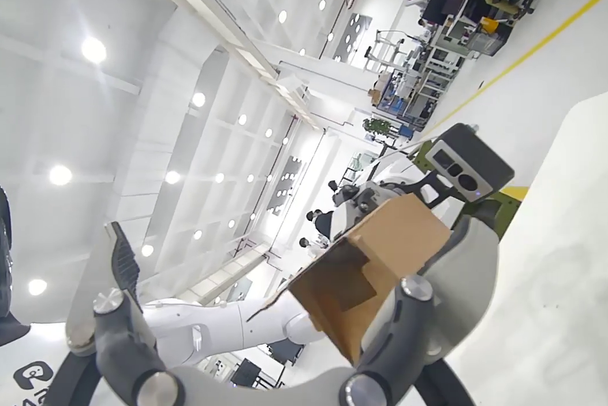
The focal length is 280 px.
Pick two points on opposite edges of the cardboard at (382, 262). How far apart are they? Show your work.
Physical span ≈ 13.3 cm
Endpoints: (316, 328), (432, 213)
Apparent span = √((432 - 316)² + (328 - 213)²) = 163 px
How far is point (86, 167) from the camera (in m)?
3.983
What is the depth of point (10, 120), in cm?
299.0
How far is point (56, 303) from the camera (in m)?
4.317
